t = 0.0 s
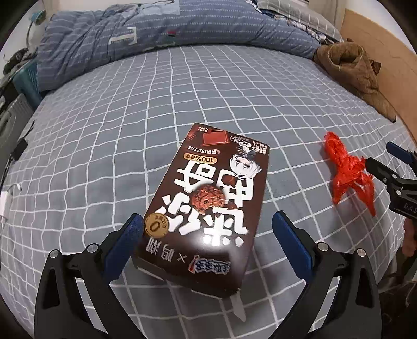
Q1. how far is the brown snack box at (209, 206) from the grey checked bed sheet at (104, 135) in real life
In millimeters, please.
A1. 236 mm

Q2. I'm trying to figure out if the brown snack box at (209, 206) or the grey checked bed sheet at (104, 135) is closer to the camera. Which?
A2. The brown snack box

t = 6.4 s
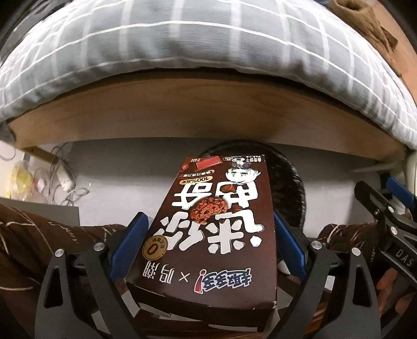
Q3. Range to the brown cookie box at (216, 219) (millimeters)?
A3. 106 mm

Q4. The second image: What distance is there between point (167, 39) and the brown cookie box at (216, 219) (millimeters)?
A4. 146 mm

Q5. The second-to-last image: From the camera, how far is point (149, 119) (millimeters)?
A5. 259 mm

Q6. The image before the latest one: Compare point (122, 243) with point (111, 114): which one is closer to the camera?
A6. Point (122, 243)

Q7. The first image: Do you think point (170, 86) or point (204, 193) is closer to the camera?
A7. Point (204, 193)

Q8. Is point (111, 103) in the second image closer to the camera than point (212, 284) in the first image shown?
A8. No

